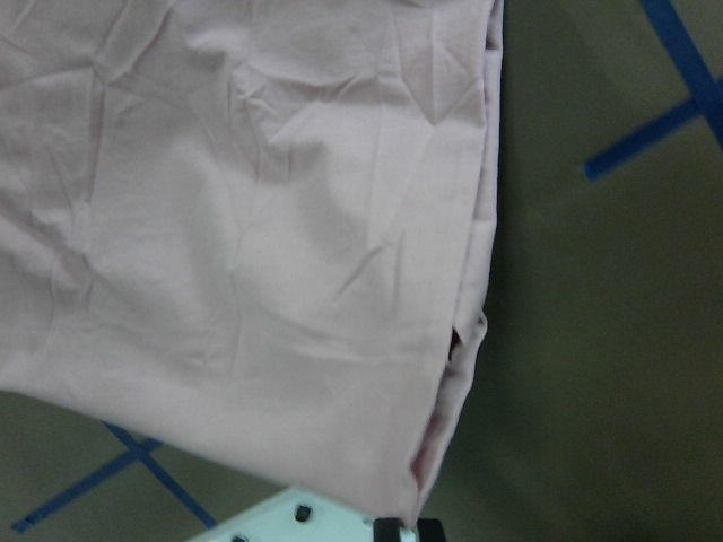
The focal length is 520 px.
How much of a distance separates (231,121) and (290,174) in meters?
0.04

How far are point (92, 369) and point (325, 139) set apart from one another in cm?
19.2

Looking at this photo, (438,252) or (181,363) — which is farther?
(181,363)

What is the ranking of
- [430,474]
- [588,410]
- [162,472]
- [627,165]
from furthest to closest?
1. [162,472]
2. [588,410]
3. [627,165]
4. [430,474]

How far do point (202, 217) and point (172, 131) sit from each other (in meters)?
0.05

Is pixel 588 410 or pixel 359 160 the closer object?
pixel 359 160

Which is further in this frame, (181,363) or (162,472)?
(162,472)

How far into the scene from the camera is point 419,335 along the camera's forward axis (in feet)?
0.79

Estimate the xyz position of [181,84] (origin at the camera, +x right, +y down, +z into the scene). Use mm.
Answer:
(-92, -94, 264)

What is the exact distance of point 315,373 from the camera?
261 millimetres

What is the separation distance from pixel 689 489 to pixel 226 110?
331 mm

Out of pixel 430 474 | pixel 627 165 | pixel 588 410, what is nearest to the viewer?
pixel 430 474

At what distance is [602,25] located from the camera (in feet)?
0.74

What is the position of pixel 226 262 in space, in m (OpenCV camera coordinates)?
(-0.073, -0.004, 0.280)

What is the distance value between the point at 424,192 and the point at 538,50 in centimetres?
8.1

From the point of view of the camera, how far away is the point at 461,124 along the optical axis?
0.25 m

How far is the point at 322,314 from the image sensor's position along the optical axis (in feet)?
0.86

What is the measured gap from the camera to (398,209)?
255 mm

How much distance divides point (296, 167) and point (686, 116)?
18.1cm

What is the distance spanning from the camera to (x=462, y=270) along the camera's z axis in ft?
0.80

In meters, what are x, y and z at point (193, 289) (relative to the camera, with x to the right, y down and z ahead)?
(-0.094, 0.011, 0.291)

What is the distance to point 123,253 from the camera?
0.30m

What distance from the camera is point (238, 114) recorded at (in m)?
0.26
